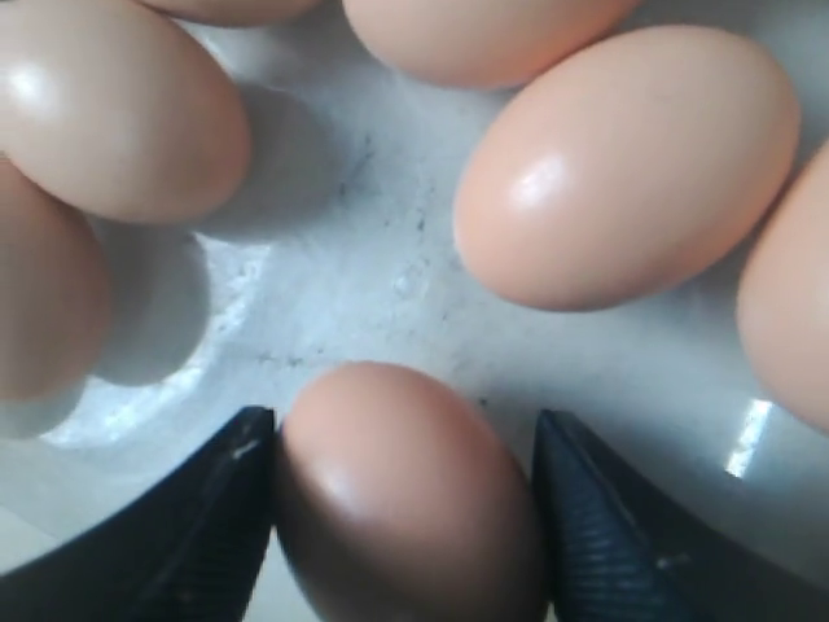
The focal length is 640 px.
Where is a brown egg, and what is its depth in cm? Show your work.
Location: (626, 171)
Opposite edges: (560, 65), (692, 275)
Size in pixels = sqrt((692 - 560)^2 + (275 - 65)^2) = 248 px
True size: about 3.8 cm
Distance = focal length * true size / size in pixels = 640 * 3.8 / 248 = 9.8 cm
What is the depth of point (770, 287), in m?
0.10
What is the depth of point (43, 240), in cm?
12.8
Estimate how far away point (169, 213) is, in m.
0.13
